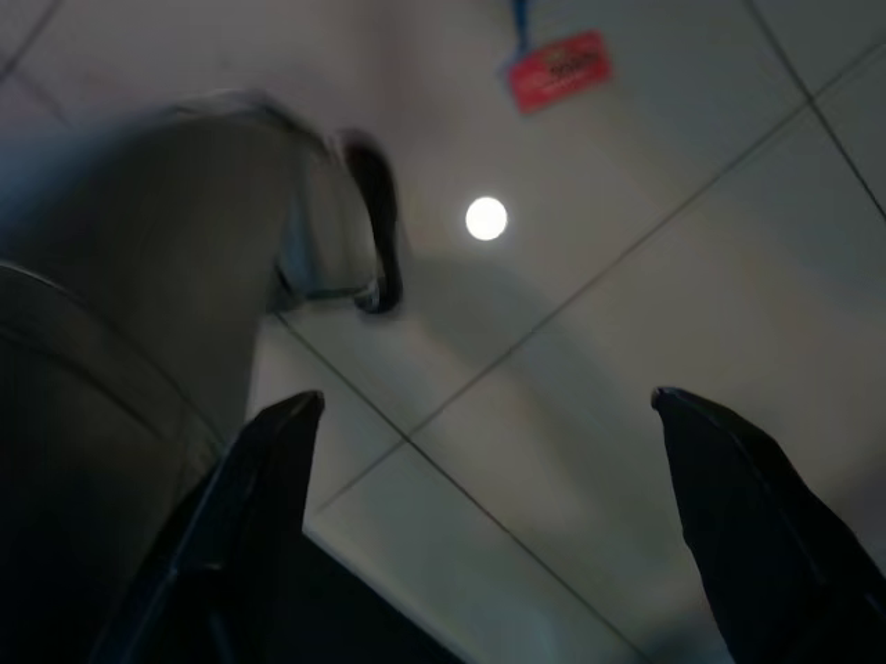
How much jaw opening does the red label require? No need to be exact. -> 5 cm
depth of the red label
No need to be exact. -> 57 cm
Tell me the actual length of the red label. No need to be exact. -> 10 cm
